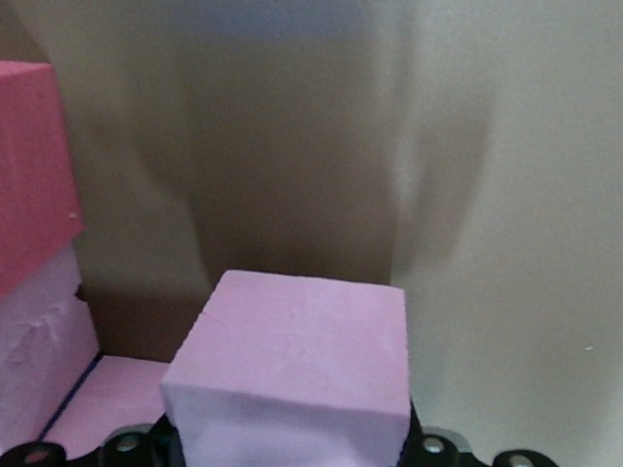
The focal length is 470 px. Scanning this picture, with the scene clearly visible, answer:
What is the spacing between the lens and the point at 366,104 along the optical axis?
0.489ft

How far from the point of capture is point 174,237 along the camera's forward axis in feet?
0.58

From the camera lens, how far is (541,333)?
7.20 inches

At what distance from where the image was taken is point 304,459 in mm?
121

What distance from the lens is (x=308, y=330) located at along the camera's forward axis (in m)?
0.14

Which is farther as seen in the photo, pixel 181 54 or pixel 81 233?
pixel 81 233

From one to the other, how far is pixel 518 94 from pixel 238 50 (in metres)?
0.09

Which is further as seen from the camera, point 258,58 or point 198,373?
point 258,58

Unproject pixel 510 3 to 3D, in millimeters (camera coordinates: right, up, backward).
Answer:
(57, 67, -133)

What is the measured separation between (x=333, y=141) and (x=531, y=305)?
10.0cm

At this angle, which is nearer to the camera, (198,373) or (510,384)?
(198,373)

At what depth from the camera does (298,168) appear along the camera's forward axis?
0.16 m

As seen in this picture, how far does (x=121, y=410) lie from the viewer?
0.18 metres

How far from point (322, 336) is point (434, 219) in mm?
60

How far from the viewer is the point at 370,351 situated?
130mm

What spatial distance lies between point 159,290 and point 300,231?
0.06 metres

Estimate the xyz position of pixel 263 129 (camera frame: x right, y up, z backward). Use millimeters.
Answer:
(-16, 34, -156)
